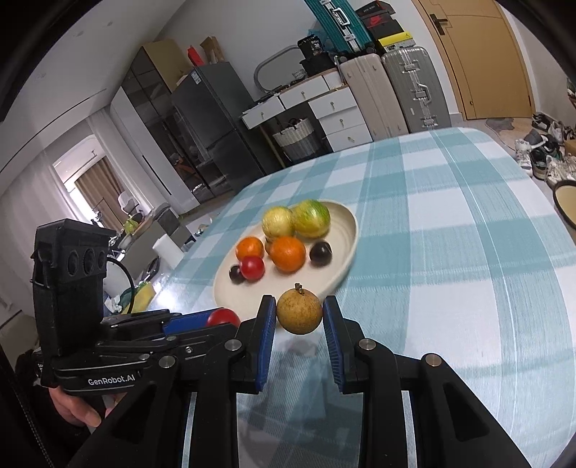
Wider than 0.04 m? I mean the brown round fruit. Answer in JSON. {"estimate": false}
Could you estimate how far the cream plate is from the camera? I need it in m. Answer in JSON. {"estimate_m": 0.269}
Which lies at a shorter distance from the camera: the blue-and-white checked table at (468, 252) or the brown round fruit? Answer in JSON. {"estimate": "brown round fruit"}
